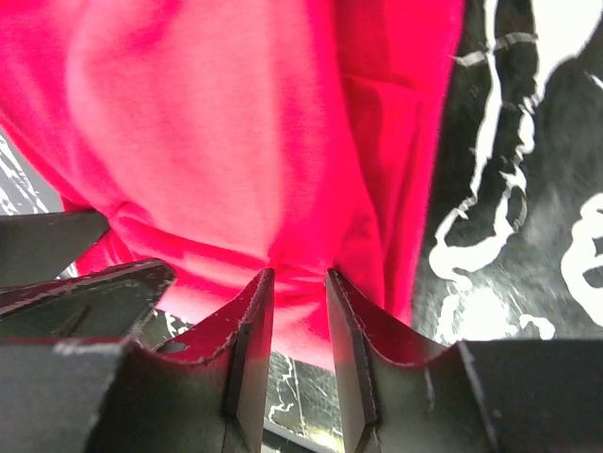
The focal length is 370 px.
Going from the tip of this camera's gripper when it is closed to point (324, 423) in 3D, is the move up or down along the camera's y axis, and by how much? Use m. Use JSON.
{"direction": "down", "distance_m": 0.104}

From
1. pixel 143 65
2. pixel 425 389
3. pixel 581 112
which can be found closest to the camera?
pixel 425 389

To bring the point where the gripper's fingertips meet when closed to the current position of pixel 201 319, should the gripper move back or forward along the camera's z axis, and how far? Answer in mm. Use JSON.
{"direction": "forward", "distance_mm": 43}

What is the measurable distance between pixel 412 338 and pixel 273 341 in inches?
4.19

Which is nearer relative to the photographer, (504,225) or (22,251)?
(504,225)

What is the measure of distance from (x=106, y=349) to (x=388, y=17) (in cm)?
10.2

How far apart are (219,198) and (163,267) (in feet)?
0.129

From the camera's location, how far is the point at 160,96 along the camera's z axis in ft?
0.456

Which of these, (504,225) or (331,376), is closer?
(504,225)

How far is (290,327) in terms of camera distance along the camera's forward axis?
162 mm

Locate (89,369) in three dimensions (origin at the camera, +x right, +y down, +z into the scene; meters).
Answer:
(-0.019, 0.012, 0.033)

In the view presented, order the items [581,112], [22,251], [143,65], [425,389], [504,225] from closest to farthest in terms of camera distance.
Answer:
[425,389] < [581,112] < [504,225] < [143,65] < [22,251]

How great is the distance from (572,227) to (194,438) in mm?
112

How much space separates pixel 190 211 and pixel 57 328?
6.4 cm

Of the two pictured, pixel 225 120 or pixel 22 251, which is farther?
pixel 22 251

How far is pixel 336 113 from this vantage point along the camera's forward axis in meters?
0.114

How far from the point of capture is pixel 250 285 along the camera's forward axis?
0.125 metres

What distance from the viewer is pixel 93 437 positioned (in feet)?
0.096

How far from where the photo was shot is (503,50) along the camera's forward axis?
92 mm

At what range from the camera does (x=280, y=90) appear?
11.6 cm

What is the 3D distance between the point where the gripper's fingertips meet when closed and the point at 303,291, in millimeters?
7

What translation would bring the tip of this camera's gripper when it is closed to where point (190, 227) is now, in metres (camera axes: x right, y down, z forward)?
(-0.048, -0.021, 0.012)

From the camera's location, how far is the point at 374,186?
0.124 m

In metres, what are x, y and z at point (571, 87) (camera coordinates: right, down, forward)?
(0.065, -0.035, 0.089)

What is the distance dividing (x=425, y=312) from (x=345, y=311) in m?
0.063

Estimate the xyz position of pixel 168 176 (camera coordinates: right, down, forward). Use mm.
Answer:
(-57, -22, 154)

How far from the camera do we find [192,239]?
16.5 centimetres
